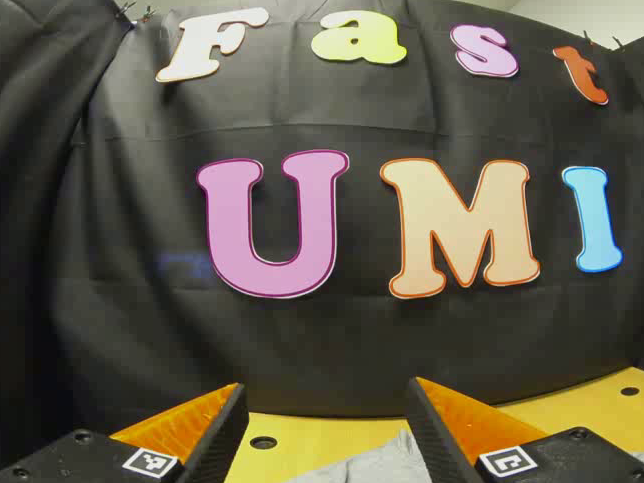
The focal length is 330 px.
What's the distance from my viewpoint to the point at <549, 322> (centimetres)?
approximately 53.0 cm
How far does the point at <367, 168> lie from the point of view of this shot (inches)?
approximately 23.9 in
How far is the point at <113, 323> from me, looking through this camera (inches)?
approximately 23.1 in
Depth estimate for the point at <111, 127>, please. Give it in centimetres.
approximately 61.1 cm
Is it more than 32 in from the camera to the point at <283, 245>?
no
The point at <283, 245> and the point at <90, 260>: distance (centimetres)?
approximately 45.5 cm
